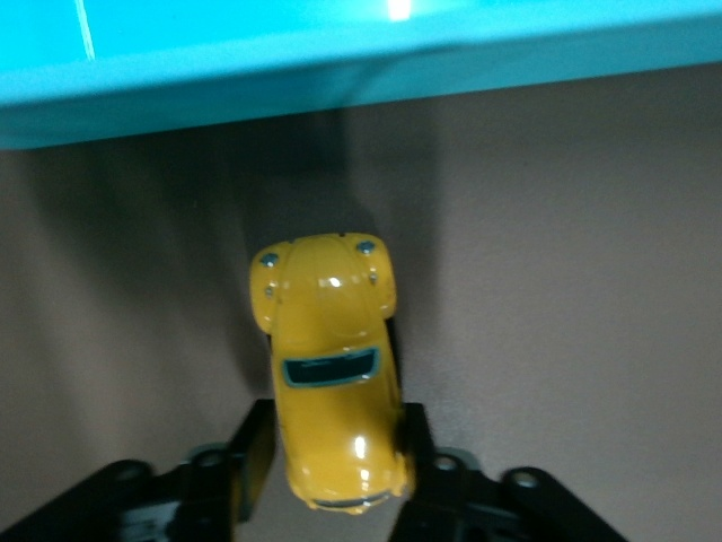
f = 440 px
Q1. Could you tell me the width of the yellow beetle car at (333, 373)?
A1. 3.9 cm

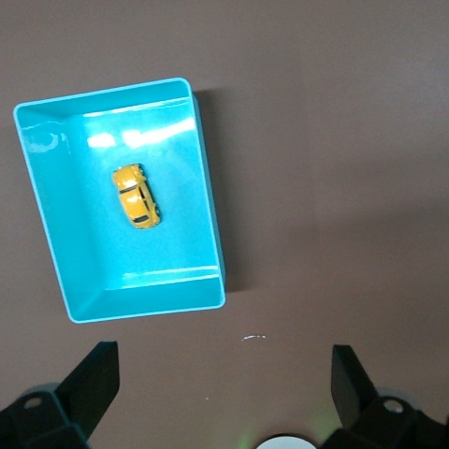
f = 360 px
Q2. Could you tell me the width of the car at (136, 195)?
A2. 4.7 cm

